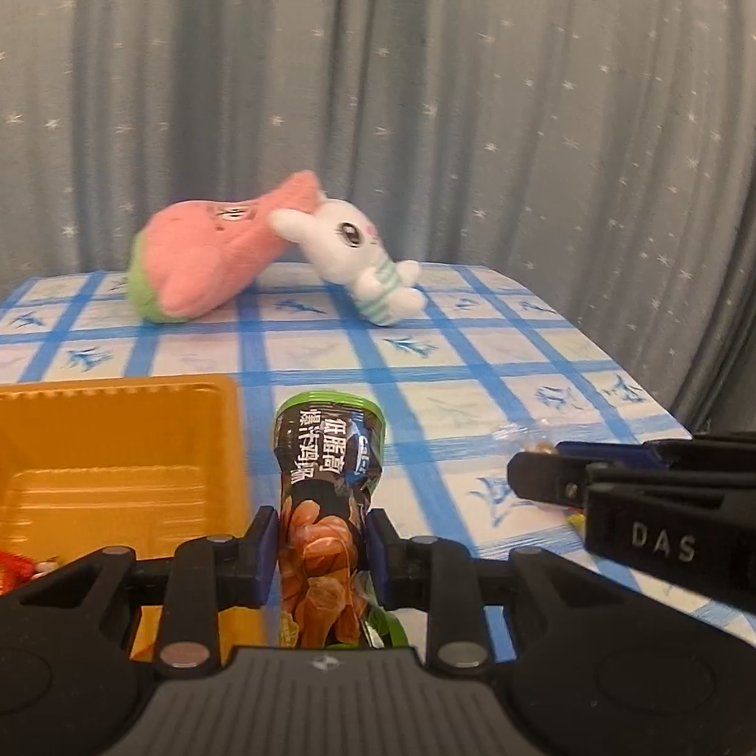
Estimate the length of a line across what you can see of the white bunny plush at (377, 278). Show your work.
Actual size ≈ 17.0 cm
Opposite edges: (306, 212), (417, 315)
Size in pixels = sqrt((417 - 306)^2 + (315 - 212)^2) = 151 px
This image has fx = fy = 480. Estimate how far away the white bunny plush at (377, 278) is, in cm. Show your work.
Depth = focal length * actual size / size in pixels = 480 * 17.0 / 151 = 54.0 cm
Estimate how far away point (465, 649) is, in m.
0.061
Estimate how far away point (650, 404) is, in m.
0.465
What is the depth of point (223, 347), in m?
0.498
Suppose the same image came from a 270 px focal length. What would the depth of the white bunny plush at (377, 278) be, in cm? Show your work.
Depth = focal length * actual size / size in pixels = 270 * 17.0 / 151 = 30.4 cm
